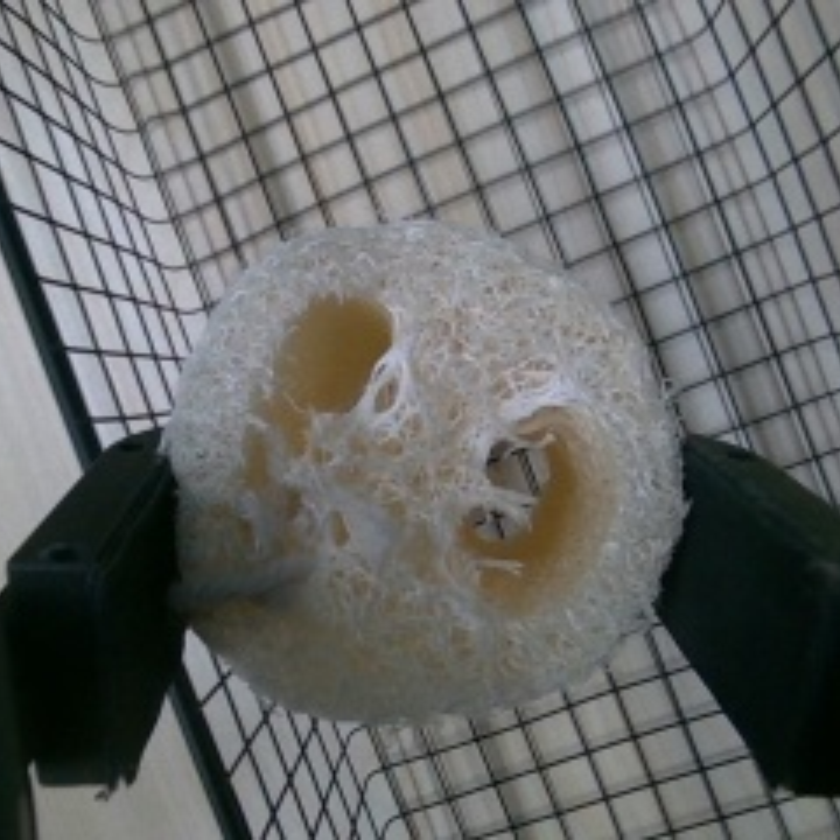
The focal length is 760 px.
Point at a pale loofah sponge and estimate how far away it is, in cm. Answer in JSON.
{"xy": [414, 376], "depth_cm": 7.4}
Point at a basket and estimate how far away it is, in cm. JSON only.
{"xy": [743, 155], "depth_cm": 18.1}
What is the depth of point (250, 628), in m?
0.076
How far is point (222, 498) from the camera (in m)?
0.076
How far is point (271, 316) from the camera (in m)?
0.076
